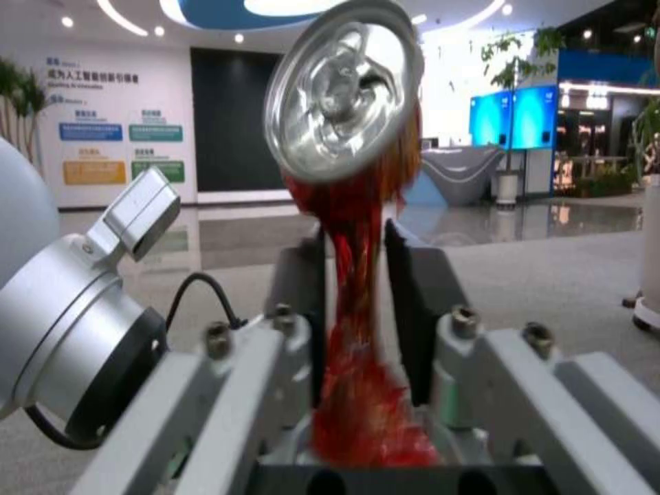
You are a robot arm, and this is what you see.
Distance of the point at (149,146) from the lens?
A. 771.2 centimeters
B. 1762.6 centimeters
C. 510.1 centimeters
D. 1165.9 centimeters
C. 510.1 centimeters
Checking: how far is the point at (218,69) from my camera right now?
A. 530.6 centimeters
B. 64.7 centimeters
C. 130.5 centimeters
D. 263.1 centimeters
A. 530.6 centimeters
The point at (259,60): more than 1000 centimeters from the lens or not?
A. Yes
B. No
B. No
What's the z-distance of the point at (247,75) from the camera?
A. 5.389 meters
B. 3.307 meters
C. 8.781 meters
A. 5.389 meters
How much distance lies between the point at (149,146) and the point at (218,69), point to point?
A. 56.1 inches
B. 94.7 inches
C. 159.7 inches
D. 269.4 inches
A. 56.1 inches
